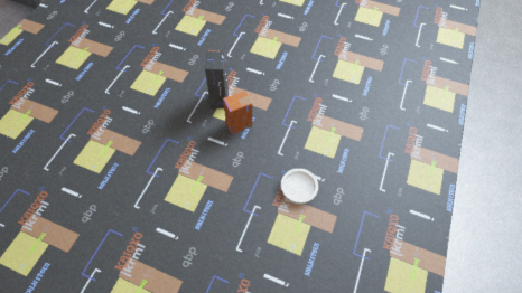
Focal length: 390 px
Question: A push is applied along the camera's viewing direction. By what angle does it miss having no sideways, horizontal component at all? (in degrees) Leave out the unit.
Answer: 31

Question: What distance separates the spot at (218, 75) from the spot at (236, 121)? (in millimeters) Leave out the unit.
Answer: 73

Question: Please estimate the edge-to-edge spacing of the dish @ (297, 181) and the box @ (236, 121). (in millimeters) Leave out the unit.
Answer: 98

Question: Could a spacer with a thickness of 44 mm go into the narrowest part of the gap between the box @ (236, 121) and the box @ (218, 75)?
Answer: no

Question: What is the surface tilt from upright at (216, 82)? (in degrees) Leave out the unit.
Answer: 0

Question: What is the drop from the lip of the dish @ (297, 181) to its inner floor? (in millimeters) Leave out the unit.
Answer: 8

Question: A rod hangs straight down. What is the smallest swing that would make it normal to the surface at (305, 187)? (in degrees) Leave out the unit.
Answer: 0

